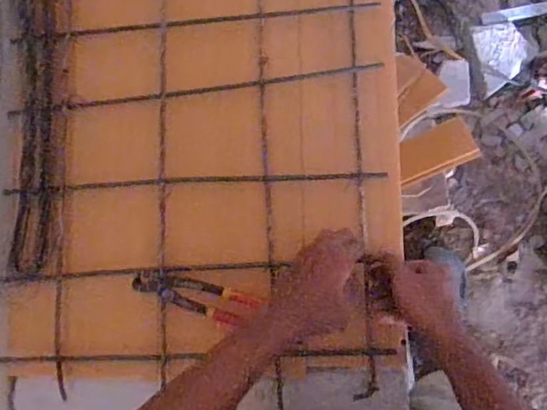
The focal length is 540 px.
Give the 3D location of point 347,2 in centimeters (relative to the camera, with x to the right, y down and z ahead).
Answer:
(10.2, -27.7, 70.3)

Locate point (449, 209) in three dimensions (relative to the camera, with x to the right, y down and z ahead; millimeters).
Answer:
(464, 10, 1383)

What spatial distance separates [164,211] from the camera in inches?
28.15

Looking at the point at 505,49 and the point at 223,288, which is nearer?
the point at 223,288

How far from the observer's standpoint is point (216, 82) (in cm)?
71.9

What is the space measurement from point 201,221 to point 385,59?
0.318 meters

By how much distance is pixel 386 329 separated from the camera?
664mm

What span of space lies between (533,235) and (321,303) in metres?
0.906

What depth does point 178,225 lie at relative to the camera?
70.9 cm

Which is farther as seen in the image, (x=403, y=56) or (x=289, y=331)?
(x=403, y=56)

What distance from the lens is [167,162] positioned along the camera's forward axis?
28.55 inches

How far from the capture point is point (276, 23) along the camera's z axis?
0.708 metres

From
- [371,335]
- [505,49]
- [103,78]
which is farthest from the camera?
[505,49]

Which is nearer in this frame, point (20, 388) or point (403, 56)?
point (20, 388)

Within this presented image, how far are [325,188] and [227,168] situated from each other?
0.438 ft

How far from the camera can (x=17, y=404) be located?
78.9 centimetres

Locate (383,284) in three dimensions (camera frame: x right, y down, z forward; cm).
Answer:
(13.7, 9.6, 66.1)

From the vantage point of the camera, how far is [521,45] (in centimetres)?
135.4

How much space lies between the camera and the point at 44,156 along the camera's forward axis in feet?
2.460

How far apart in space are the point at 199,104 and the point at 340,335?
352mm

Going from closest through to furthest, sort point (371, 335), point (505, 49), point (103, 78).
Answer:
point (371, 335)
point (103, 78)
point (505, 49)

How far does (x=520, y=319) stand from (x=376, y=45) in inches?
38.30

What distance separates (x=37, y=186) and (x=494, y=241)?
1.082m
